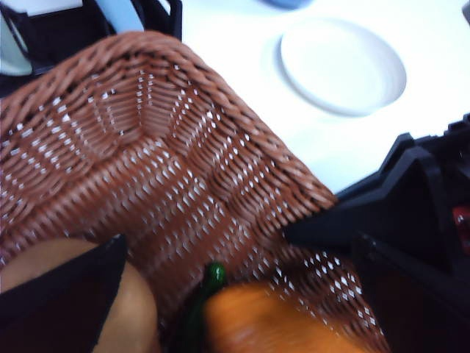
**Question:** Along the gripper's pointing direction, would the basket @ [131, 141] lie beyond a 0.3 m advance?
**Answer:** No.

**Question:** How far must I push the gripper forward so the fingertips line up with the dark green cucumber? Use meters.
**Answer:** 0.041 m.

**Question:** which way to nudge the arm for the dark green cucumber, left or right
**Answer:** Left.

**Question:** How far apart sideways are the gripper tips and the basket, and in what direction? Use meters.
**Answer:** Left: 0.082 m.

